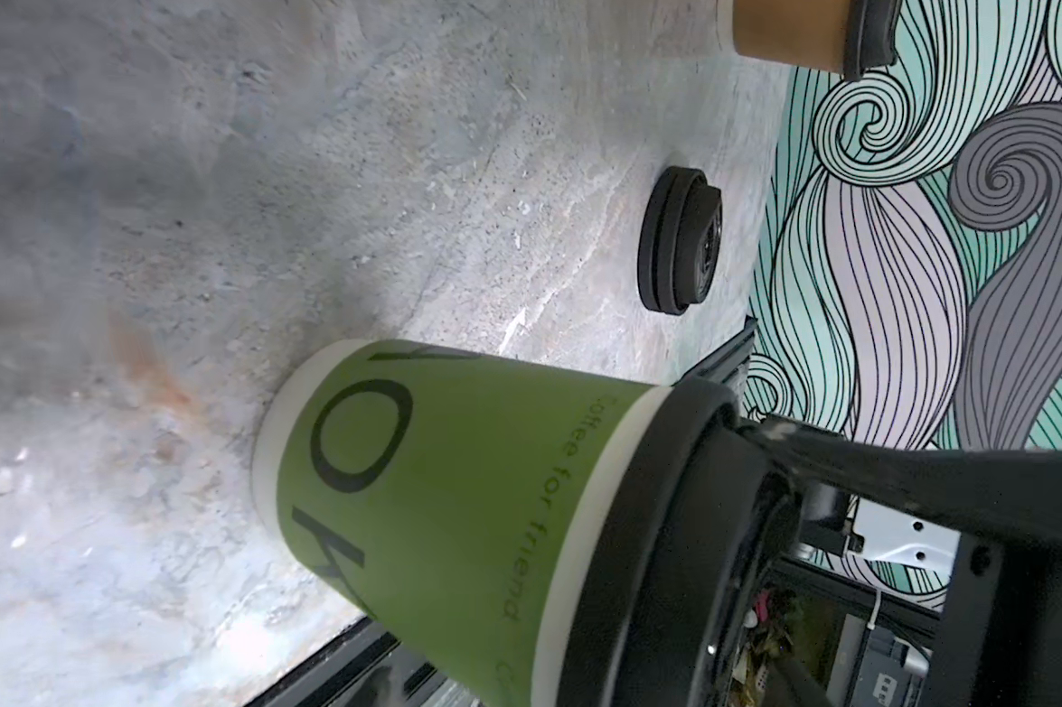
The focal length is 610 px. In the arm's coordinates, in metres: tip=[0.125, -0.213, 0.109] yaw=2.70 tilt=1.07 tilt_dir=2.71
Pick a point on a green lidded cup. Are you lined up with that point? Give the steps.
Green lidded cup: at (446, 499)
Going straight down, the gripper lands at: (163, 475)
Error right in the picture ≈ 0.020 m
Error up in the picture ≈ 0.004 m
Picture right, in the arm's axes = (cos(yaw), sin(yaw)) = (cos(2.70), sin(2.70)) = (-0.904, 0.427)
Picture up, in the arm's axes = (-sin(yaw), cos(yaw)) = (-0.427, -0.904)
Move = error right × picture right + error up × picture up = 0.020 × (-0.904, 0.427) + 0.004 × (-0.427, -0.904) = (-0.020, 0.005) m
Target = tip + move = (0.125, -0.213) + (-0.020, 0.005) = (0.105, -0.208) m
Distance to move = √((-0.020)² + 0.005²) = 0.021 m
Lined up (within 0.02 m)? 0.021 ≥ 0.02, so no
